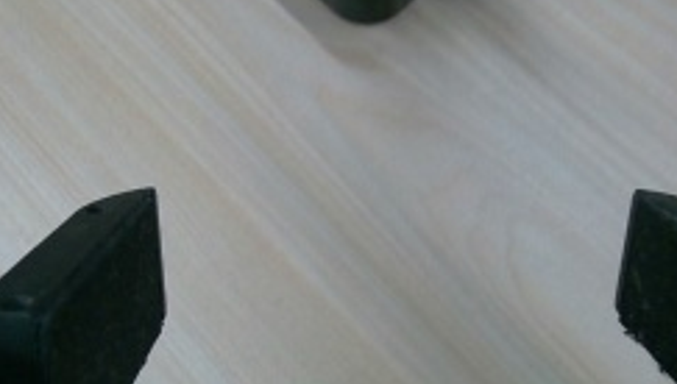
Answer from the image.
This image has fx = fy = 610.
How much distance separates the camera from the point at [410, 282], in centimeters? Number only. 22.0
how far away is the point at [374, 198] from the camera in this shot
Answer in centimeters. Number only. 22.7
Next, the distance between the point at [174, 45] and the point at [344, 62]. Answer in centimeters. Number only. 6.9
Find the real distance, not the image one, between the point at [174, 254] and the point at [547, 357]. Answer in centimeters. Number only. 13.9
Is the separation between the point at [344, 62] and the camera under 50 cm? True or false? True.
Depth reading at the point at [174, 254], in centimeters? Number only. 22.6
